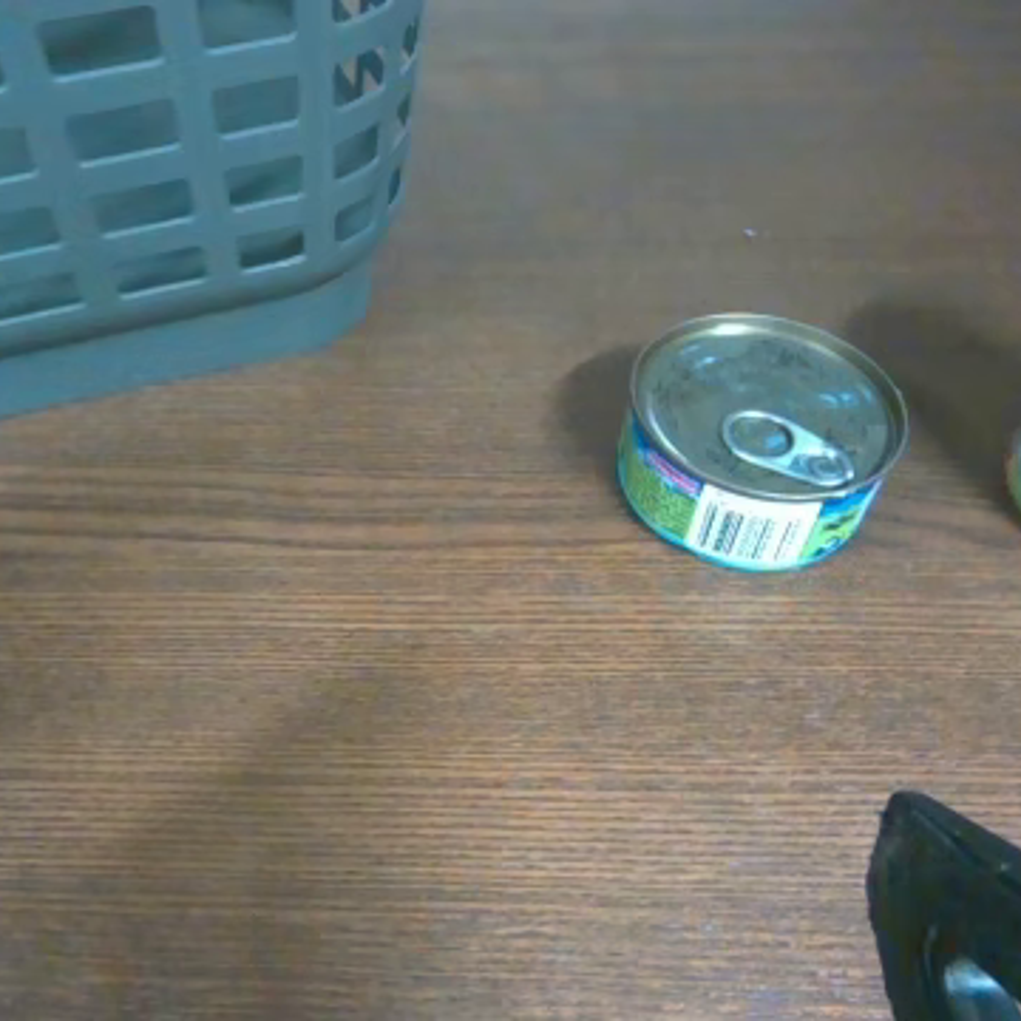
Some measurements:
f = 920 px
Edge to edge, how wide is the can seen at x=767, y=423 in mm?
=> 71 millimeters
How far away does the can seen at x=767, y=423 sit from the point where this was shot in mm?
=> 256 millimeters
